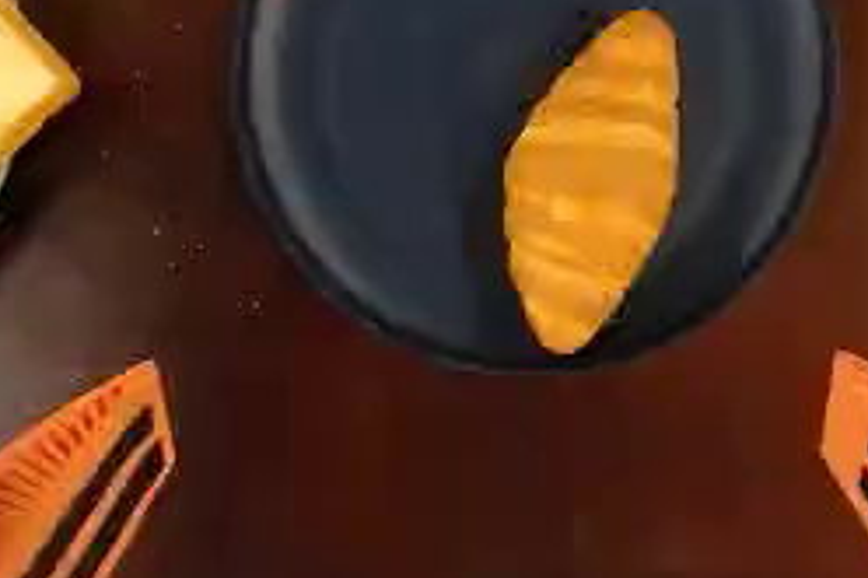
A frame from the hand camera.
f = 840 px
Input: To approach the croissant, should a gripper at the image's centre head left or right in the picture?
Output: right
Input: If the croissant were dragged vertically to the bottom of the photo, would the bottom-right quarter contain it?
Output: yes
